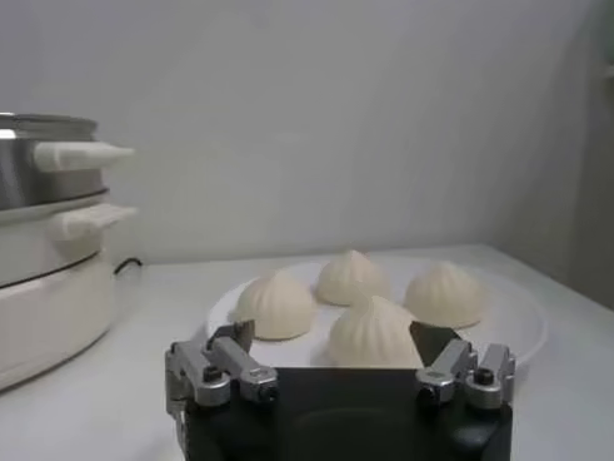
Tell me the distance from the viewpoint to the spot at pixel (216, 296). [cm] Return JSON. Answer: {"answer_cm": 53.3}
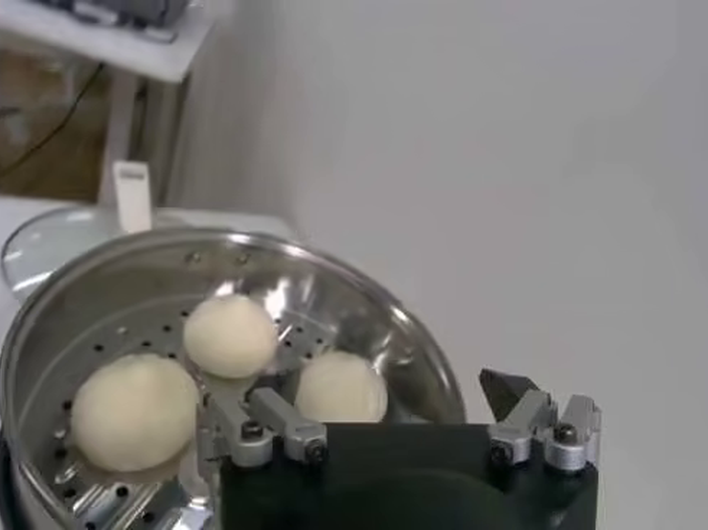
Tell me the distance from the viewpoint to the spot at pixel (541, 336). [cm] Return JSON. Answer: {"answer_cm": 48.1}
